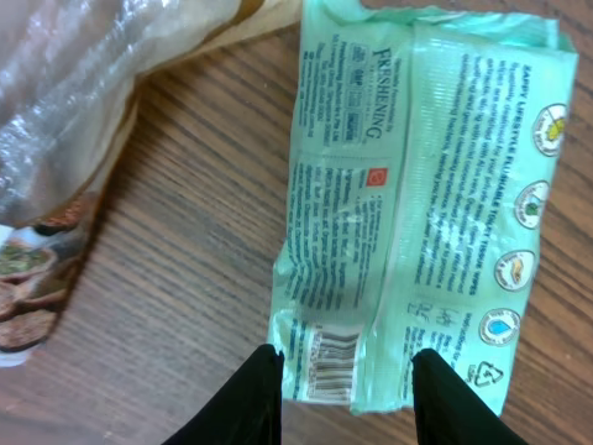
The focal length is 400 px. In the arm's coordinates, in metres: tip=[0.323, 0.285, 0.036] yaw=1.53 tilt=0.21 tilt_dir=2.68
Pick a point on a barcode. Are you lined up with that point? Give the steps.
Barcode: at (332, 354)
Where the gripper would land: (351, 327)
Gap right in the picture ≈ -0.006 m
Gap up in the picture ≈ -0.009 m
Picture right, in the arm's axes = (cos(yaw), sin(yaw)) = (cos(1.53), sin(1.53)) = (0.041, 0.999)
Picture up, in the arm's axes = (-sin(yaw), cos(yaw)) = (-0.999, 0.041)
Move = gap right × picture right + gap up × picture up = -0.006 × (0.041, 0.999) + (-0.009) × (-0.999, 0.041) = (0.009, -0.006) m
Target = tip + move = (0.323, 0.285) + (0.009, -0.006) = (0.332, 0.279) m
Distance to move = √(0.009² + (-0.006)²) = 0.011 m
Lined up (within 0.02 m)? 0.011 < 0.02, so yes
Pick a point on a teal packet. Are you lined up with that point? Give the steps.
Teal packet: at (434, 98)
Where the gripper would land: (351, 327)
Gap right in the picture ≈ 0.017 m
Gap up in the picture ≈ 0.062 m
Picture right, in the arm's axes = (cos(yaw), sin(yaw)) = (cos(1.53), sin(1.53)) = (0.041, 0.999)
Picture up, in the arm's axes = (-sin(yaw), cos(yaw)) = (-0.999, 0.041)
Move = gap right × picture right + gap up × picture up = 0.017 × (0.041, 0.999) + 0.062 × (-0.999, 0.041) = (-0.061, 0.020) m
Target = tip + move = (0.323, 0.285) + (-0.061, 0.020) = (0.262, 0.305) m
Distance to move = √((-0.061)² + 0.020²) = 0.064 m
Lined up (within 0.02 m)? 0.064 ≥ 0.02, so no
